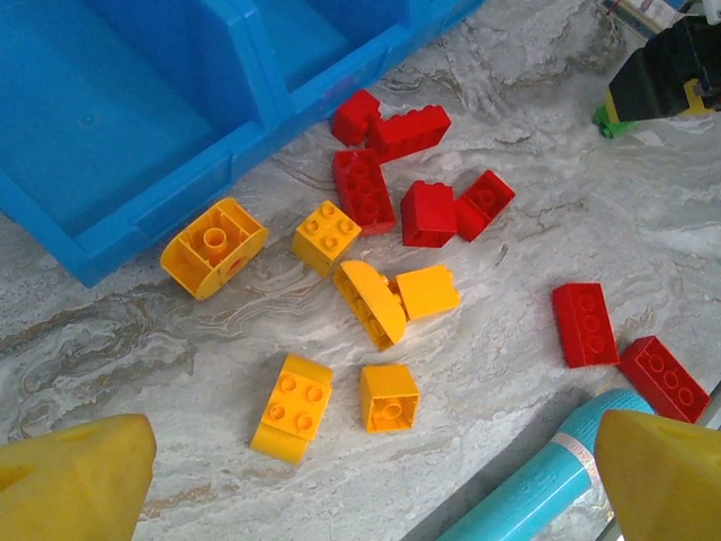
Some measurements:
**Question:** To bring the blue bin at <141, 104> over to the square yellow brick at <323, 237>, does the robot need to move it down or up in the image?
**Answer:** down

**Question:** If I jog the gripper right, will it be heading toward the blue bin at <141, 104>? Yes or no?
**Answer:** no

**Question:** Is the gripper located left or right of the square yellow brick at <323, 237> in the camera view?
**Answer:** right

